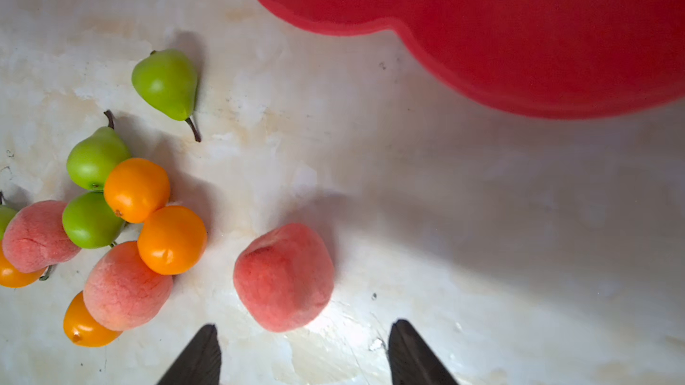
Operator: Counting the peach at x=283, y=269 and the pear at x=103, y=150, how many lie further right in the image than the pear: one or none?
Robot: one
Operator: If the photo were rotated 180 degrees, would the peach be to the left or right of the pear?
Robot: left
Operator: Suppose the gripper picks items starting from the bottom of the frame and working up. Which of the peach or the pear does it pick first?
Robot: the peach
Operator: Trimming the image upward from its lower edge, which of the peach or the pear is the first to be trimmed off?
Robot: the peach
